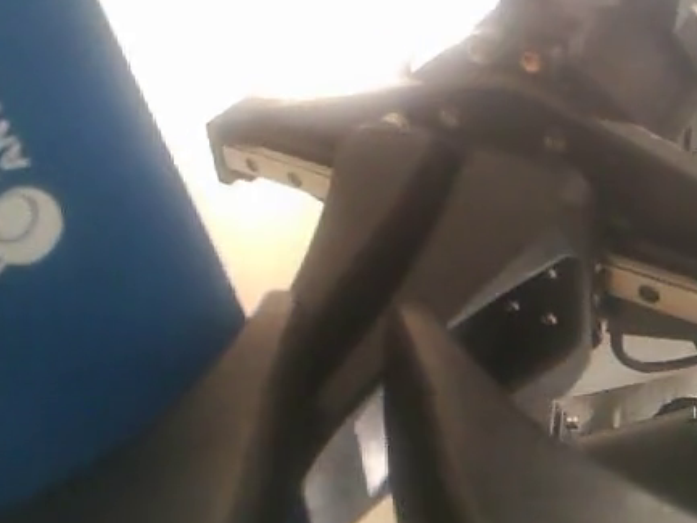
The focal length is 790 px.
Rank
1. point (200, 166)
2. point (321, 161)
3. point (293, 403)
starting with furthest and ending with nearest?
point (200, 166) → point (321, 161) → point (293, 403)

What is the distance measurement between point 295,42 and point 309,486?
36.4cm

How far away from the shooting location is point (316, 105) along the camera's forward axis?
178 mm

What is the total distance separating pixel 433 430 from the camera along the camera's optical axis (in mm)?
82

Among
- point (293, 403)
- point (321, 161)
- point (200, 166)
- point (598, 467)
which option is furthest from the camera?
point (200, 166)

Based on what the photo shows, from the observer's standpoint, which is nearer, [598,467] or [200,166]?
[598,467]

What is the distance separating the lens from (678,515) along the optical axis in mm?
65

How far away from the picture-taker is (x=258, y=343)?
9.9cm

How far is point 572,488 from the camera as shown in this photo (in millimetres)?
69

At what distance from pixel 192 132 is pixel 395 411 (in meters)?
0.245

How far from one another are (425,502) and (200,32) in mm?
318

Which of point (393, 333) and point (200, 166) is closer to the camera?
point (393, 333)

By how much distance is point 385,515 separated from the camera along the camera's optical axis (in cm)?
35.8

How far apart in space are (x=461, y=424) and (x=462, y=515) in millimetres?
18

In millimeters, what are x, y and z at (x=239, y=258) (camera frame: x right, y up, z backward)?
(-45, 1, -327)

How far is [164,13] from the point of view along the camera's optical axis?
1.138 feet

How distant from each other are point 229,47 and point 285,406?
317mm

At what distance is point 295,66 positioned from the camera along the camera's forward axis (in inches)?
16.83

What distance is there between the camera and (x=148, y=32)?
0.332m

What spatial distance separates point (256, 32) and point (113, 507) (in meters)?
0.371

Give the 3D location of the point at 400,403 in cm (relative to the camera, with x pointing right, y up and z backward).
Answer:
(0.7, -1.8, -10.5)

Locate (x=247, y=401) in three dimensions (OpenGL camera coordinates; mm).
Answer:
(-11, -14, -85)

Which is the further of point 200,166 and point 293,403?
point 200,166
